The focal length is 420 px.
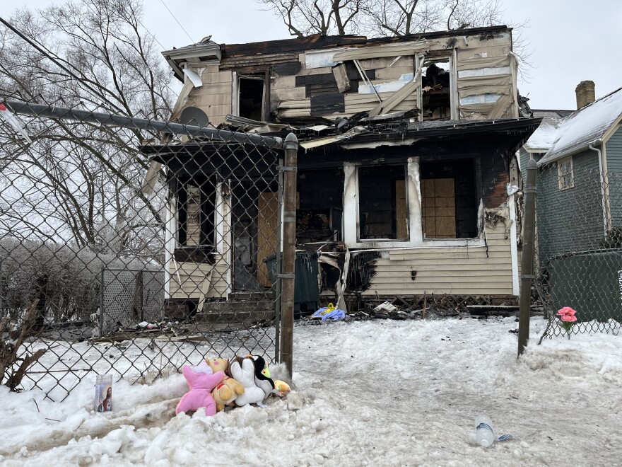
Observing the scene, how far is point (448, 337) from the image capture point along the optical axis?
546 cm

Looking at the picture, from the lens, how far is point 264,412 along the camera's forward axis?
224cm

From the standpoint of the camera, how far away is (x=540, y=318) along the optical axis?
6.38 metres

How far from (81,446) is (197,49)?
35.4 feet

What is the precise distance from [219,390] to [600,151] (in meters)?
16.3

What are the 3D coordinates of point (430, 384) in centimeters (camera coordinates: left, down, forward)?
(-105, 133, 375)

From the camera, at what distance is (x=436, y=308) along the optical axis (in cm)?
837

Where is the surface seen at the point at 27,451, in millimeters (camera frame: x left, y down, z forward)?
(1178, 907, 1768)

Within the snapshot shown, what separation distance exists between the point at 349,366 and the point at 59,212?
10.1ft

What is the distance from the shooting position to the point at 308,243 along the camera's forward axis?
32.6 feet

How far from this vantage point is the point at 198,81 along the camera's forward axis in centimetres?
1101

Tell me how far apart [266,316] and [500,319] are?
153 inches

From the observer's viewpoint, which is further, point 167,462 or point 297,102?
point 297,102

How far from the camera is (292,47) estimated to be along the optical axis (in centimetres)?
1091

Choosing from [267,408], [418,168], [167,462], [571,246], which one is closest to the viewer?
[167,462]

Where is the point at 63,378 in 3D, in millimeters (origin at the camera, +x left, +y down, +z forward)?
(1392, 819, 2395)

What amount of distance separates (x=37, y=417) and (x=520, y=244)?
947 centimetres

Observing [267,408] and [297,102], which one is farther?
[297,102]

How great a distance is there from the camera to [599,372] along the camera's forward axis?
3400 mm

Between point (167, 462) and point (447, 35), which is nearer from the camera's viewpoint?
point (167, 462)

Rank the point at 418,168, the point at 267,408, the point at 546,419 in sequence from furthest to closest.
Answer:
the point at 418,168
the point at 546,419
the point at 267,408

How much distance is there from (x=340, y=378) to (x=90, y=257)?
8.62 metres

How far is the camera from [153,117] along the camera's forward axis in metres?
21.2
